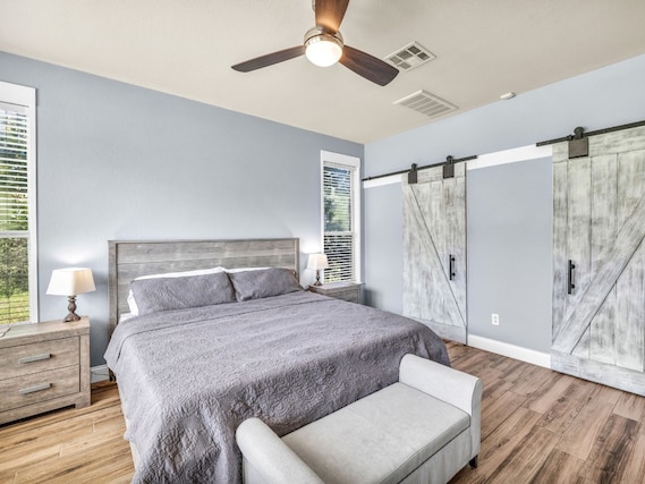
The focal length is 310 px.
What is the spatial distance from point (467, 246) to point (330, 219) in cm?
195

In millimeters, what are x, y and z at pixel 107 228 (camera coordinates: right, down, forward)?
(-1999, -127, 3014)

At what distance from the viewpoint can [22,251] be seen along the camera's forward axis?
271 cm

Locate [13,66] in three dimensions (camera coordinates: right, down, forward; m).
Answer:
(-2.49, -1.42, 2.65)

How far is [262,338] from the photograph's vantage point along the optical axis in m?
2.11

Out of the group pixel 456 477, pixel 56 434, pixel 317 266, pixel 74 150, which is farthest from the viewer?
pixel 317 266

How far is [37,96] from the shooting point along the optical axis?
8.96 ft

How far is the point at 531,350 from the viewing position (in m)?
3.15

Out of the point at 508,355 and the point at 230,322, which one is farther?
the point at 508,355

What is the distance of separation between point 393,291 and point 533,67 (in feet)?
10.2

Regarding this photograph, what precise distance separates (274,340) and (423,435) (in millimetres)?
1014

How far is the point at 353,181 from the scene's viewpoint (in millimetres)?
5002

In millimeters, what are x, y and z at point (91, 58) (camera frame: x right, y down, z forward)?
(-1897, -1513, 2670)

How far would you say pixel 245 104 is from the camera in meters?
3.54

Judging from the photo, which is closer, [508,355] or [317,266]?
[508,355]

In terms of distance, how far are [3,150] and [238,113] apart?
2.07 m

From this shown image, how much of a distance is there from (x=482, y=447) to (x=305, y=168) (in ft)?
11.6

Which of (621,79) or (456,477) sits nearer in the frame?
(456,477)

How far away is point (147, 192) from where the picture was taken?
320cm

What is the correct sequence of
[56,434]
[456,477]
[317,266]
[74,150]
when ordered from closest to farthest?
[456,477]
[56,434]
[74,150]
[317,266]

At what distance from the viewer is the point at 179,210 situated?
3373mm

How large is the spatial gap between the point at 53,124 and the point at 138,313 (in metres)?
1.78

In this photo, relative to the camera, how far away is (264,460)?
3.86ft
